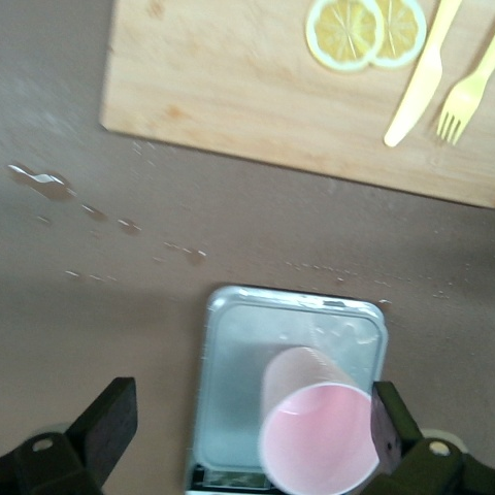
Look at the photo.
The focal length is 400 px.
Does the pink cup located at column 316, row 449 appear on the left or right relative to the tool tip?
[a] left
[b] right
b
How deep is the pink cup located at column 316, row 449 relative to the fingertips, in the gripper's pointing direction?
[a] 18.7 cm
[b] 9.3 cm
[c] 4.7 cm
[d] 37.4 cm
b
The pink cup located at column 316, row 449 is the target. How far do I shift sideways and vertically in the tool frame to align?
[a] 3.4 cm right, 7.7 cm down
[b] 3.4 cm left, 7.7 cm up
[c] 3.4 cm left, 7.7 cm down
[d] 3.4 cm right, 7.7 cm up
a
